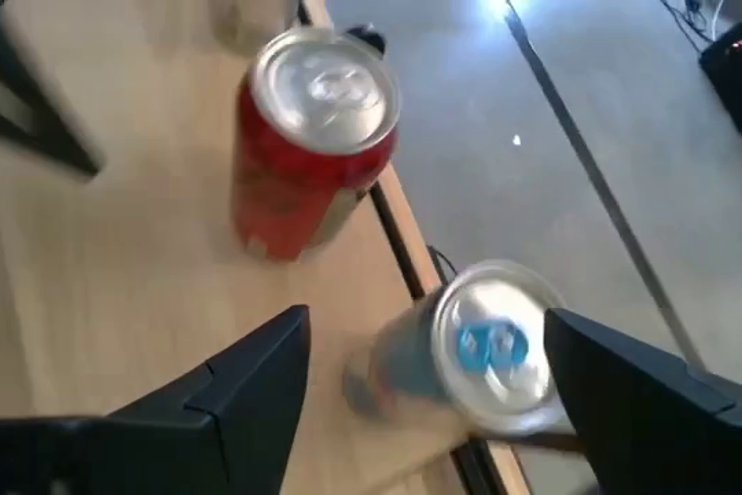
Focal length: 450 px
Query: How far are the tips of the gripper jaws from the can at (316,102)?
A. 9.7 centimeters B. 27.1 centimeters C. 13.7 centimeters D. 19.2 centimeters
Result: A
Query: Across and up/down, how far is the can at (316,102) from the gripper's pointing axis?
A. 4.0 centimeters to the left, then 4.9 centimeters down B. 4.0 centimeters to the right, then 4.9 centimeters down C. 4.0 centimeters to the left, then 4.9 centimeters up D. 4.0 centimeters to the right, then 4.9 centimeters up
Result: C
